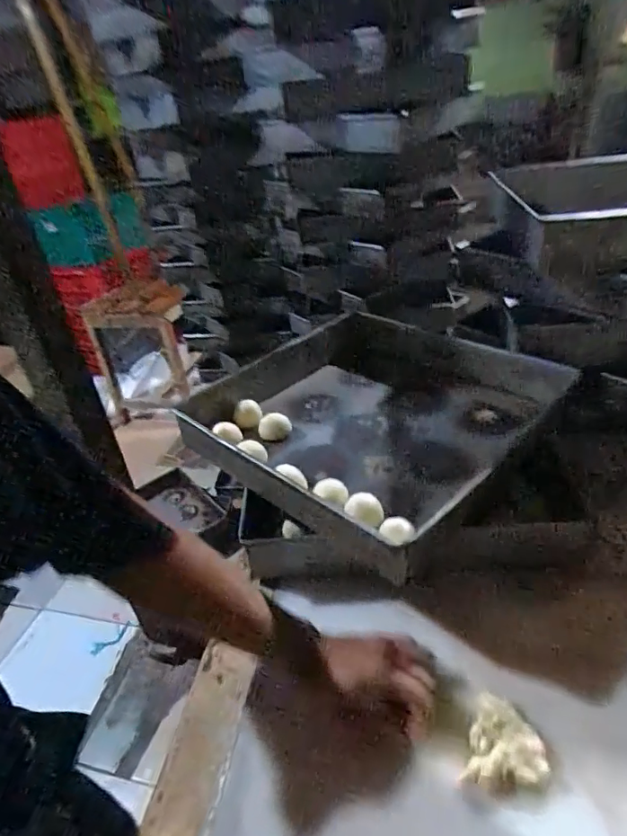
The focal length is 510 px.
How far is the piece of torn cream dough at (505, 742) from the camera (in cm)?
44.0
